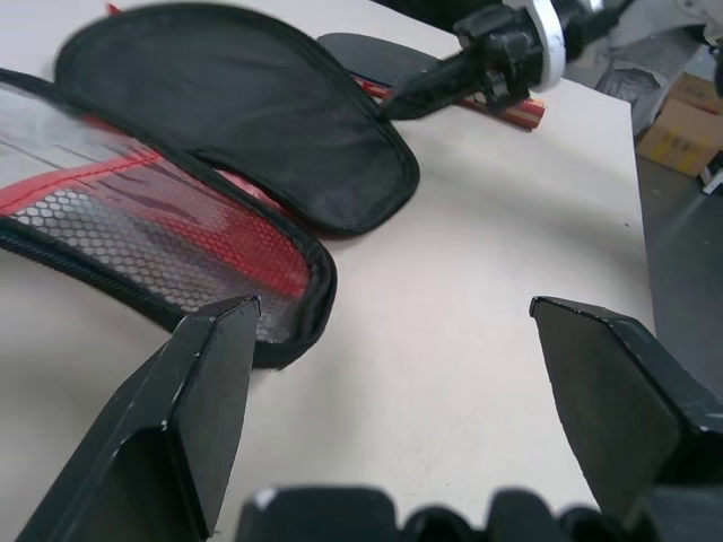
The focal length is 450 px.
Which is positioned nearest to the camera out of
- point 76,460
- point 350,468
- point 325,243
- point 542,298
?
point 76,460

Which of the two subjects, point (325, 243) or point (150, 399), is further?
point (325, 243)

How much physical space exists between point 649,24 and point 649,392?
301mm

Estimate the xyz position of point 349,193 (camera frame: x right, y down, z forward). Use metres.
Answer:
(-0.007, -0.053, 0.290)

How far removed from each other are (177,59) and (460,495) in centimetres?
34.6

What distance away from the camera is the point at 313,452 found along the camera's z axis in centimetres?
17.0

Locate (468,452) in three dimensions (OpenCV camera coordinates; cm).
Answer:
(4.5, 7.4, 18.6)

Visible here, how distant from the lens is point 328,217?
261mm

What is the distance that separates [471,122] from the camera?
44.9 centimetres

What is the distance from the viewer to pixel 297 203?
25.5cm

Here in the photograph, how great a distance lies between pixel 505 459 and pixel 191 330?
0.16 m

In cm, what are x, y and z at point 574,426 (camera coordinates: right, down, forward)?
(4.1, 2.9, 8.5)

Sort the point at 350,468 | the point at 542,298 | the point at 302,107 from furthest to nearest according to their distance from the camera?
the point at 302,107 → the point at 350,468 → the point at 542,298

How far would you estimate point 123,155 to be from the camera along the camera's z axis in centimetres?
21.8

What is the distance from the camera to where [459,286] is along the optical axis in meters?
0.26

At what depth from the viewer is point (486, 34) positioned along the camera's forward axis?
0.27m

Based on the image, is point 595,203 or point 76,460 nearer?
point 76,460

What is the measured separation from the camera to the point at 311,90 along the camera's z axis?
1.184 ft

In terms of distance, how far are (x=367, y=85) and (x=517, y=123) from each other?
0.17 meters

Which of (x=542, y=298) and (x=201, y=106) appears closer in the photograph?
(x=542, y=298)

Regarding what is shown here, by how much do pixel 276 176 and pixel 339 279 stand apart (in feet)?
0.27

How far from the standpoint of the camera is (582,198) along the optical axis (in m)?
0.39

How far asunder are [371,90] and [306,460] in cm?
35.1
